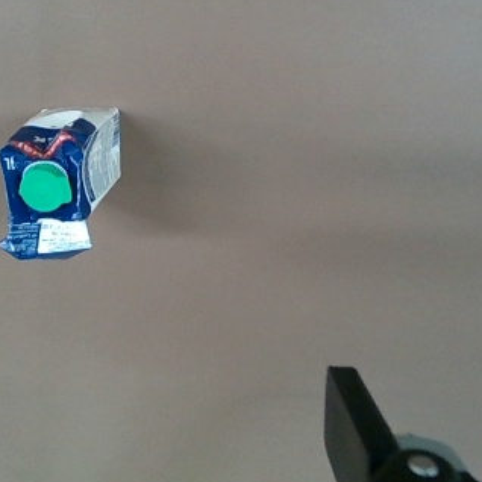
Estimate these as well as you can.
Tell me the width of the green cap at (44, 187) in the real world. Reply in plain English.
Width-wise, the green cap at (44, 187) comes in at 0.036m.
